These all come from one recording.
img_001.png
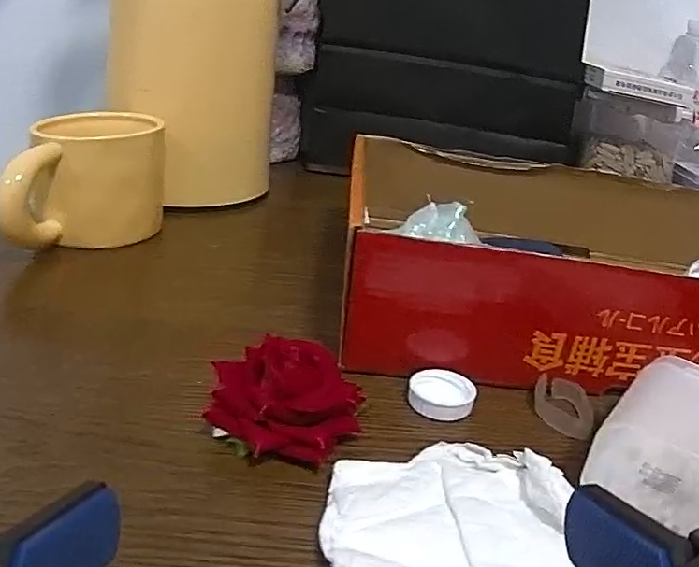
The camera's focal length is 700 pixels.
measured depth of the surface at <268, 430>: 25.4 cm
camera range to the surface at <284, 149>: 69.4 cm
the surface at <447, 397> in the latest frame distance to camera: 30.0 cm
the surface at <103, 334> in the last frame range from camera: 34.0 cm
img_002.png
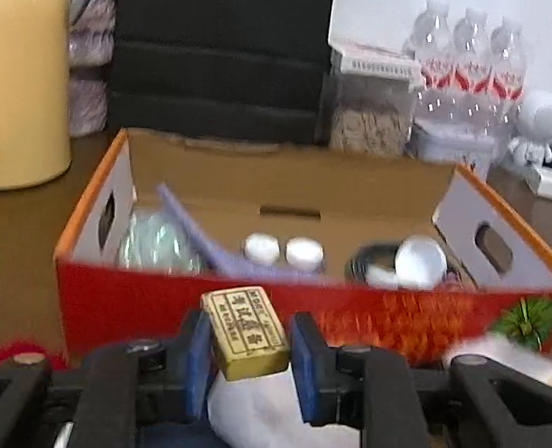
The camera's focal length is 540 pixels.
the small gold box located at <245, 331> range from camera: 14.4 cm
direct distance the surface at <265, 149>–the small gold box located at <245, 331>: 35.3 cm
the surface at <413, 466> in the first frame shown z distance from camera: 25.1 cm
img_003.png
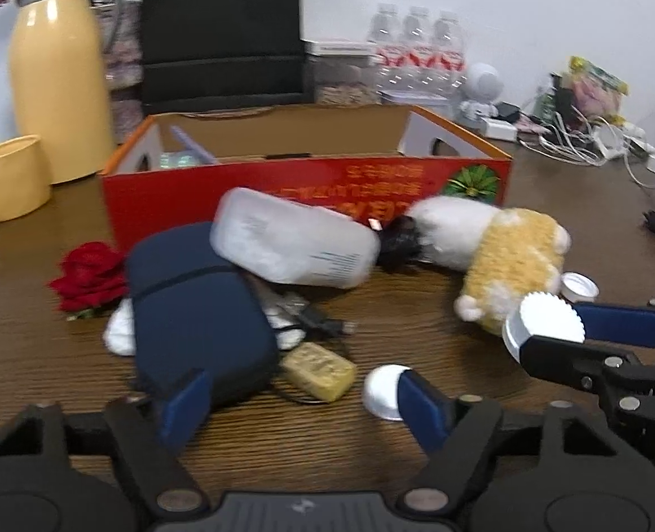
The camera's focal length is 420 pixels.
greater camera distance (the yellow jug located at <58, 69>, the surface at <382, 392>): the yellow jug located at <58, 69>
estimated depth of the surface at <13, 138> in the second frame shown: 46.1 cm
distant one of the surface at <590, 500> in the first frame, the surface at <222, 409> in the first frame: the surface at <222, 409> in the first frame
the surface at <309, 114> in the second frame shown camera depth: 63.6 cm
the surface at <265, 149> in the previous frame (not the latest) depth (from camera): 48.3 cm
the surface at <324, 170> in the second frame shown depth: 49.9 cm
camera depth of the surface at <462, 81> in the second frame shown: 69.9 cm
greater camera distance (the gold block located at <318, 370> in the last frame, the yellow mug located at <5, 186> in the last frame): the yellow mug
